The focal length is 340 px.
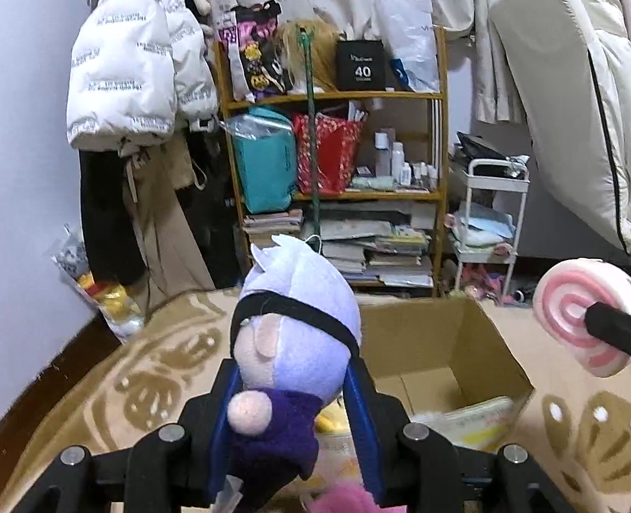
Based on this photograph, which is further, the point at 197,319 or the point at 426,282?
the point at 426,282

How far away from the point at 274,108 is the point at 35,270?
95.8cm

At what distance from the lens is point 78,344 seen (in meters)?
1.020

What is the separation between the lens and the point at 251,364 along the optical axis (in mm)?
98

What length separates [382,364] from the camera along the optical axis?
1.240 feet

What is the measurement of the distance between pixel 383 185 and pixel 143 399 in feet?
3.055

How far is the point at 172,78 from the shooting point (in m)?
0.730

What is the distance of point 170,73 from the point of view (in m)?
0.720

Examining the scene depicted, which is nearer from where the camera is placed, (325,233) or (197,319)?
(197,319)

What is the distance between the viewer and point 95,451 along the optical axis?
29.8cm

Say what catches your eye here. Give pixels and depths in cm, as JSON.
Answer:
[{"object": "open cardboard box", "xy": [451, 358], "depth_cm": 38.5}, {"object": "chibi plush doll", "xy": [291, 358], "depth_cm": 9.7}, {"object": "beige paw-print rug", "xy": [166, 390], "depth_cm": 39.2}]

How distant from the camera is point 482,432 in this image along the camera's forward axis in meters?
0.242

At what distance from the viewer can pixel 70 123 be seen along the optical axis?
582 millimetres

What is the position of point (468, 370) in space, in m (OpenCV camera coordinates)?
(0.178, 0.127, 0.343)

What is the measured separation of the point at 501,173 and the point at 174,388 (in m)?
0.946

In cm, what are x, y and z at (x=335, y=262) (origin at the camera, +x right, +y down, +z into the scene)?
(6.9, 2.1, 118.7)

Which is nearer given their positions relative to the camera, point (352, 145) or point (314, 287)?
point (314, 287)

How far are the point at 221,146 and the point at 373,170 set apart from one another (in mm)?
561
